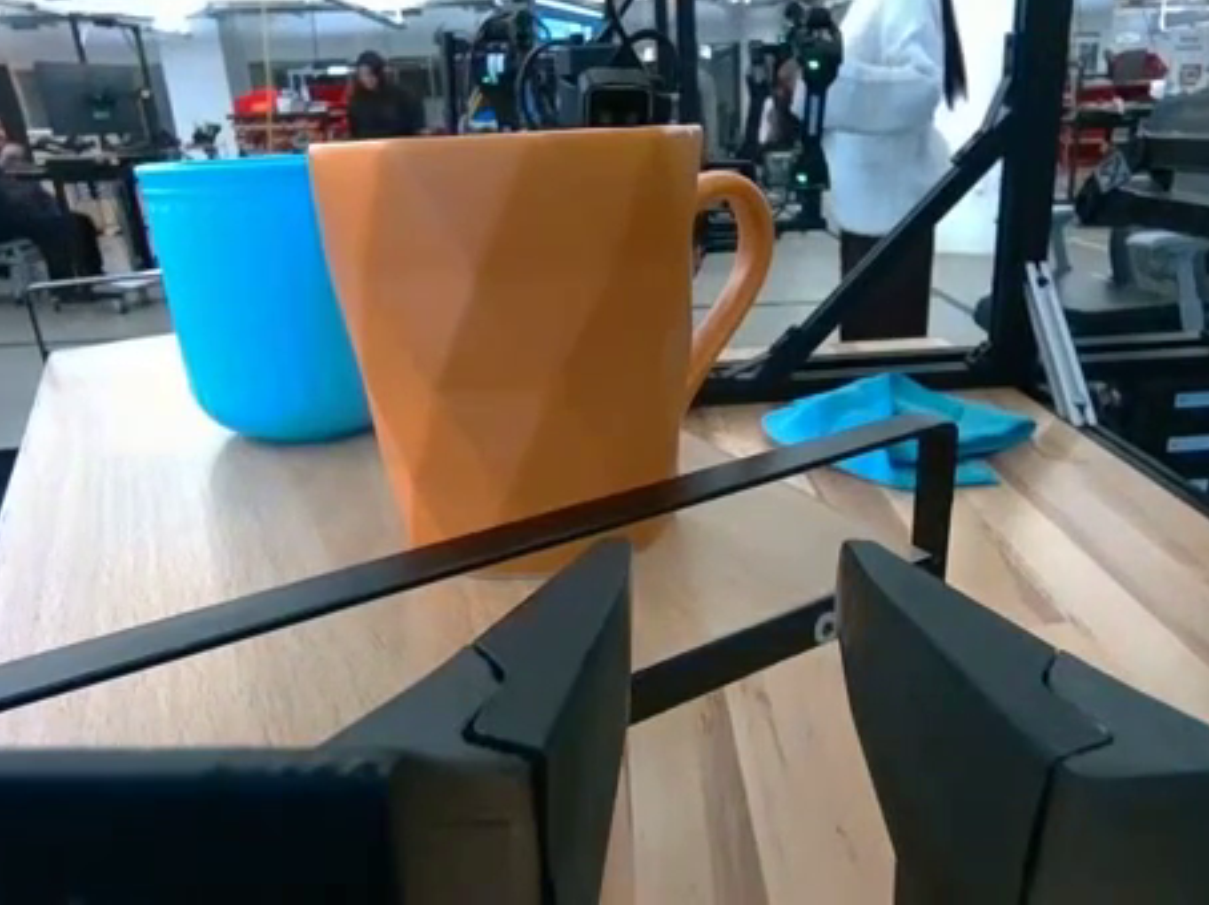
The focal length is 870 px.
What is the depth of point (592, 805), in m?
0.077
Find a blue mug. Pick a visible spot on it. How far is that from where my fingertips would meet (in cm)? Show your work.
Where the fingertips would meet: at (751, 585), depth ≈ 11.0 cm
Blue mug: at (230, 211), depth ≈ 26.8 cm
Ahead = object depth - fingertip depth = 26.8 - 11.0 = 15.8 cm
Right of the fingertips ≈ -14.8 cm
Down from the fingertips ≈ -8.9 cm
Straight-line distance = √(ahead² + right² + down²) = √(15.8² + (-14.8)² + (-8.9)²) = 23.4 cm
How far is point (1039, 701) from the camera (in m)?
0.066
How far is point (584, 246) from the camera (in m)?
0.174
